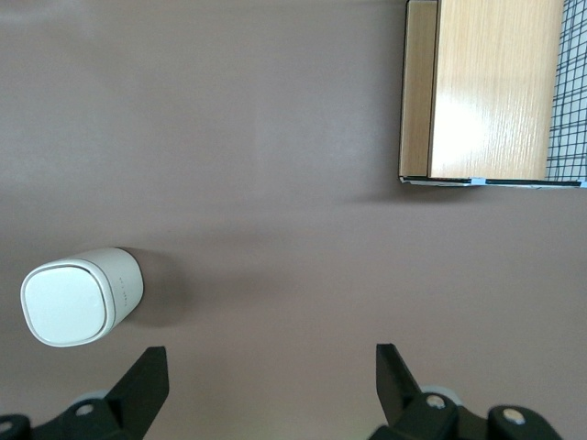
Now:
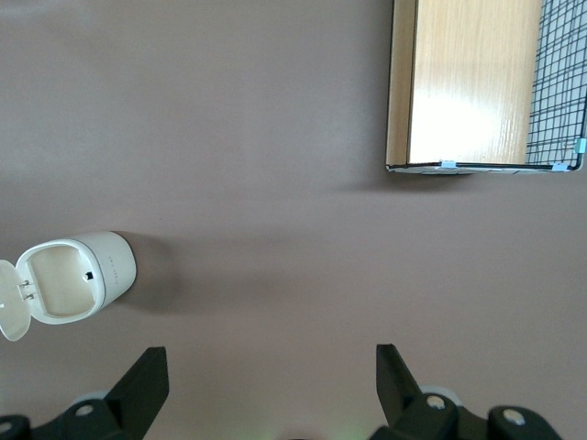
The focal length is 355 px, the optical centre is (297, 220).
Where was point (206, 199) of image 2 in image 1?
[216, 212]
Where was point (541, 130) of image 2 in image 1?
[563, 145]
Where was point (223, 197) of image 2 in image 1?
[234, 210]
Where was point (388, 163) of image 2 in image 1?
[402, 174]
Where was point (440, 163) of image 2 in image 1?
[469, 180]
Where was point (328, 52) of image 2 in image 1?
[341, 62]
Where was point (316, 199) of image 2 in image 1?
[329, 211]
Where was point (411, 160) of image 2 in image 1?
[432, 176]
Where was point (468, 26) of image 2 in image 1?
[489, 40]
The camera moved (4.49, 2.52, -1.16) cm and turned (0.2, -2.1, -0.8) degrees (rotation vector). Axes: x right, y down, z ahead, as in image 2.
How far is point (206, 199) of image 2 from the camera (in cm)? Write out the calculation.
In image 1: (216, 212)
Lens distortion: small
Corrected for the turn = (216, 212) rotated by (-0.2, 2.1, 0.8) degrees = (230, 212)
Parallax in x = 230 - 206 = 24 px
Pixels from centre = 230 - 297 = -67 px
Depth = (focal length * move right - pixels from centre * move ahead) / parallax = (355 * 4.49 - (-67) * (-1.16)) / 24 = (1593.95 - 77.72) / 24 = 1516.23 / 24 = 63.2 cm
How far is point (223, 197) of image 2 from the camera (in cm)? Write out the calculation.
In image 1: (234, 210)
Lens distortion: small
Corrected for the turn = (234, 210) rotated by (-0.2, 2.1, 0.8) degrees = (247, 211)
Parallax in x = 247 - 223 = 24 px
Pixels from centre = 247 - 297 = -50 px
Depth = (focal length * move right - pixels from centre * move ahead) / parallax = (355 * 4.49 - (-50) * (-1.16)) / 24 = (1593.95 - 58) / 24 = 1535.95 / 24 = 64.0 cm
